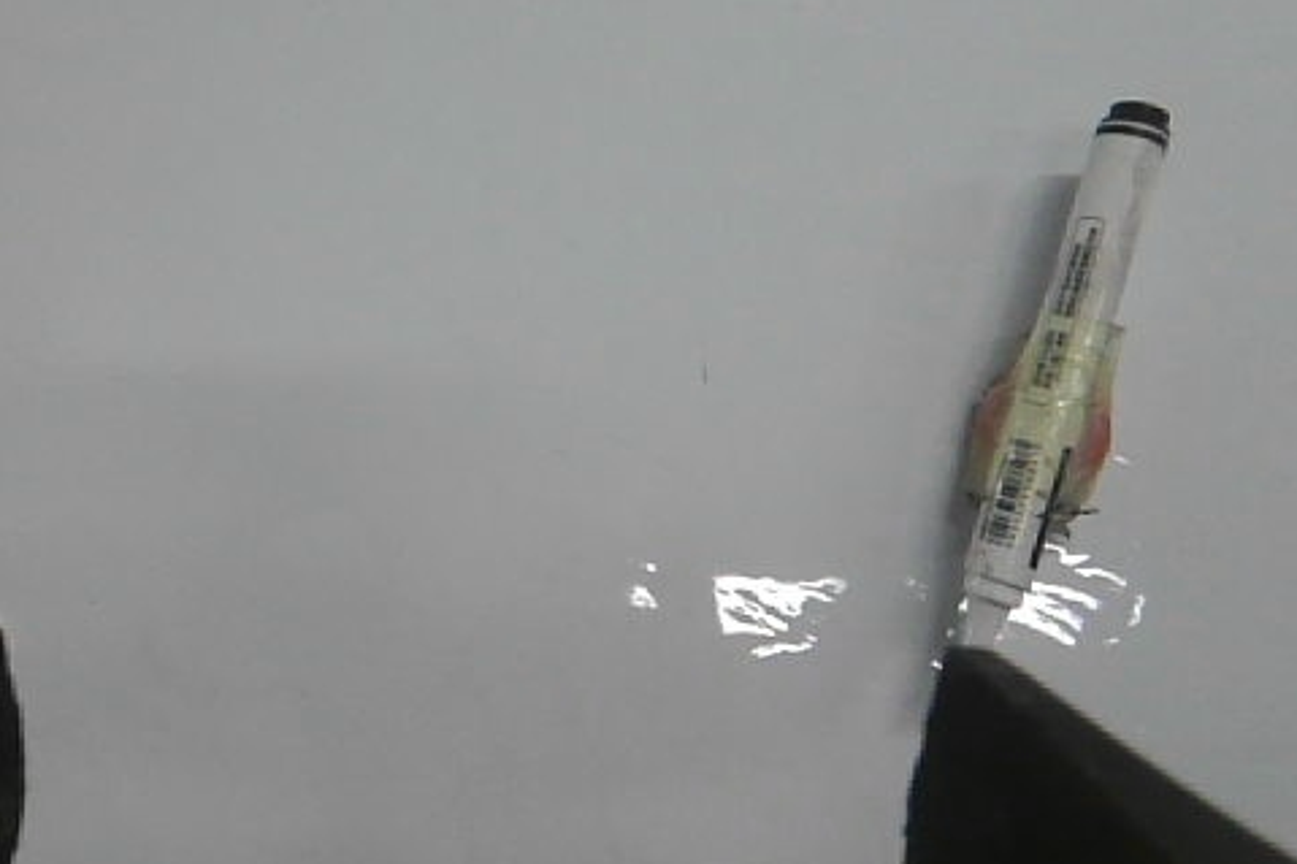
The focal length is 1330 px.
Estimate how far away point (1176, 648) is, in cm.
31.4
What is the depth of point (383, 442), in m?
0.33
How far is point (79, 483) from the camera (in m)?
0.33
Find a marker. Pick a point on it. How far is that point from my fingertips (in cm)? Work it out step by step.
Where the fingertips would meet: at (471, 732), depth ≈ 11.6 cm
Marker: at (1043, 421), depth ≈ 29.6 cm
Ahead = object depth - fingertip depth = 29.6 - 11.6 = 18.0 cm
Right of the fingertips ≈ 12.6 cm
Down from the fingertips ≈ -1.8 cm
Total distance = √(ahead² + right² + down²) = √(18.0² + 12.6² + (-1.8)²) = 22.0 cm
